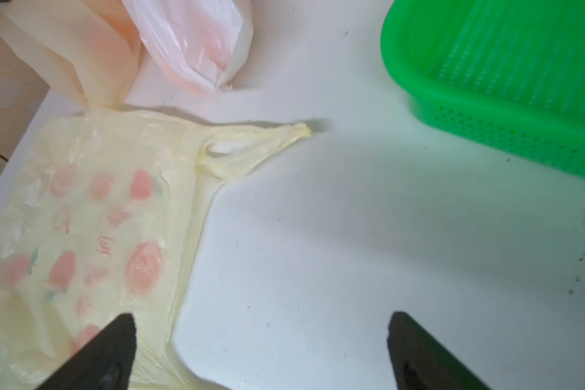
**Is the green basket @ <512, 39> inside 200 mm of the manipulator's finger tips?
A. Yes
B. No**
B

**Is the pale yellow plastic bag @ <90, 253> inside 100 mm of the manipulator's finger tips?
A. Yes
B. No**
B

